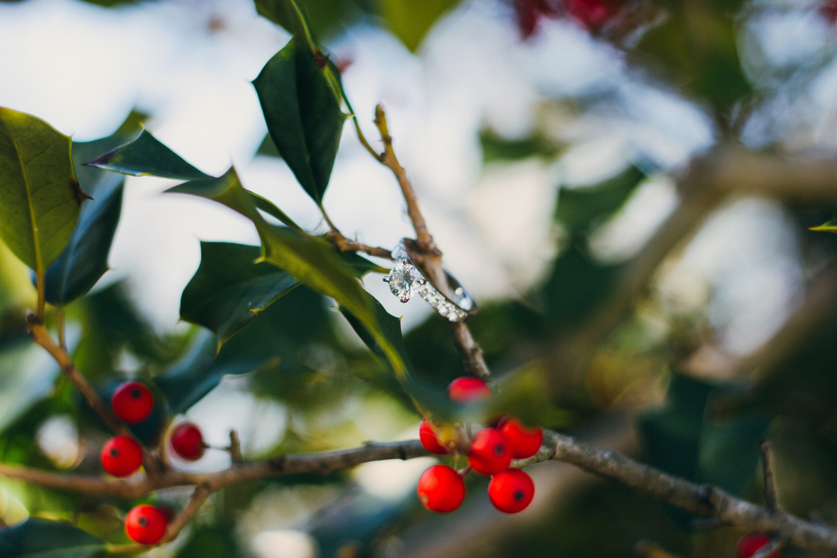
- The tree branch @ (83, 385) vs the silver ring @ (425, 288), which is nearer the lens?
- The silver ring.
- Determine the length of the tree branch @ (83, 385). In cm, please.
- 5.0 cm.
- Is the thin twig @ (430, 252) farther from the camera than the green leaf underside @ (302, 259), or is it the other way around?
- The thin twig.
- how wide the tree branch @ (83, 385) is in cm?
- 0.3 cm.
